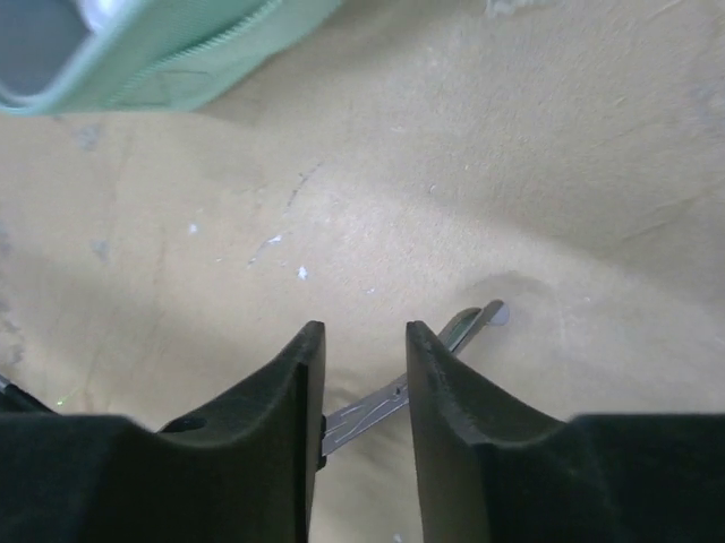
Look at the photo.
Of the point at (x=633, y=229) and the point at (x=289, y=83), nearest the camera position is the point at (x=633, y=229).
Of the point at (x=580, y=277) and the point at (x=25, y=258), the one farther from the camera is the point at (x=25, y=258).
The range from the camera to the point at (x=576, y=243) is 7 inches.
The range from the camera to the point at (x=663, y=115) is 6 inches.
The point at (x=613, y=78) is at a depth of 6 inches.
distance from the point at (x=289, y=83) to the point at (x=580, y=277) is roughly 6 inches
